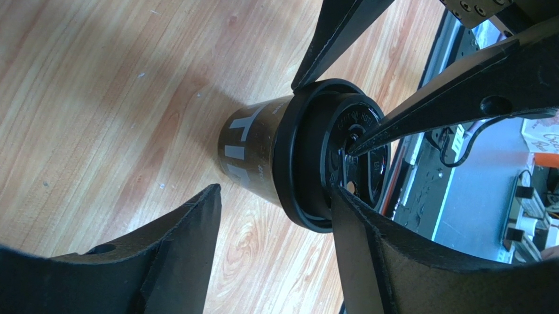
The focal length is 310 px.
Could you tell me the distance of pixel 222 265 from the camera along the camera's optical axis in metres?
0.245

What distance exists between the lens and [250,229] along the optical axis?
0.260 m

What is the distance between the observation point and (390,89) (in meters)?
0.371

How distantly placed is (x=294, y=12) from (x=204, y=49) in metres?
0.096

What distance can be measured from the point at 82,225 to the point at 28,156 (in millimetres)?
49

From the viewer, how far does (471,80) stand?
99mm

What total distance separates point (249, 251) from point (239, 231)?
0.022 m

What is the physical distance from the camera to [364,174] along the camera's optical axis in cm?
17.5

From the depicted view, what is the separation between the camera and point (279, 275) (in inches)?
11.22

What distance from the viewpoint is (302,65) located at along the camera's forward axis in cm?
15.1

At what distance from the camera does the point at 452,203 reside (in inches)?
19.73

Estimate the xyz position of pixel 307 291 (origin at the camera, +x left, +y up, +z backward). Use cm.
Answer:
(-2.8, -13.7, -31.0)

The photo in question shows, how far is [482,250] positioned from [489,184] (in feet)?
0.444

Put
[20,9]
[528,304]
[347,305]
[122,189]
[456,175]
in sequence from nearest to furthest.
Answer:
[528,304], [347,305], [20,9], [122,189], [456,175]

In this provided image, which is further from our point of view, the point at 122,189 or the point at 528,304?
the point at 122,189

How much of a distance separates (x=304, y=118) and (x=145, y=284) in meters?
0.108

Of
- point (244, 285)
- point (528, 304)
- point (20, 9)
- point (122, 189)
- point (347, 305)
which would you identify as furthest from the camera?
point (244, 285)

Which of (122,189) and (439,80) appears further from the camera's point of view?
(122,189)

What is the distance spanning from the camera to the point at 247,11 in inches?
9.38

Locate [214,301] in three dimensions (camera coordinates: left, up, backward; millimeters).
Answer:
(52, -116, -244)

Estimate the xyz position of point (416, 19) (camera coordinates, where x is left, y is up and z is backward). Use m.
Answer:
(-0.178, 0.178, -0.394)

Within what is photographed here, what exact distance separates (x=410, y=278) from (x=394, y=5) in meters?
0.378

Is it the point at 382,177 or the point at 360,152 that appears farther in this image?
the point at 382,177
